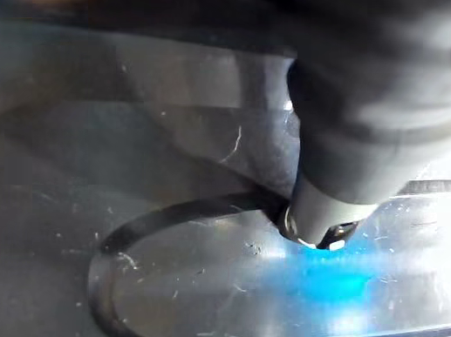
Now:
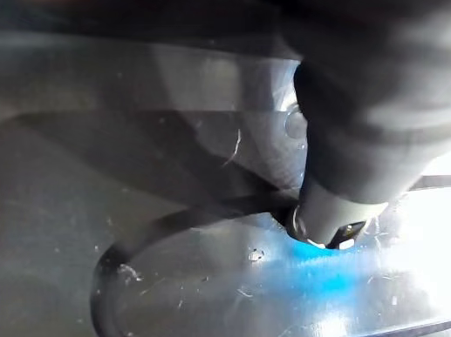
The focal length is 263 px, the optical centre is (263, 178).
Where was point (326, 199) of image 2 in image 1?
moved
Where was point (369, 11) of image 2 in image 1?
on the gripper
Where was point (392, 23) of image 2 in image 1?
on the gripper
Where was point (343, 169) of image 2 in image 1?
on the gripper
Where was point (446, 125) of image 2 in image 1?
on the gripper
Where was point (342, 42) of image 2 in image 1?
on the gripper
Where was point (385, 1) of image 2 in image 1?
on the gripper
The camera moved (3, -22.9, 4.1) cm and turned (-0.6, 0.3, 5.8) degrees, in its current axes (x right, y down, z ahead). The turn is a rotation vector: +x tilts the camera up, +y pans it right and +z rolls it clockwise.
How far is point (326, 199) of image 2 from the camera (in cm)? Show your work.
Match in image 1: it moved, so can't triangulate
Depth by eye ≈ 9.7 cm
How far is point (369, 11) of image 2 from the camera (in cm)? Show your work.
Match in image 1: it moves with the camera, so can't triangulate
Depth by eye ≈ 5.8 cm
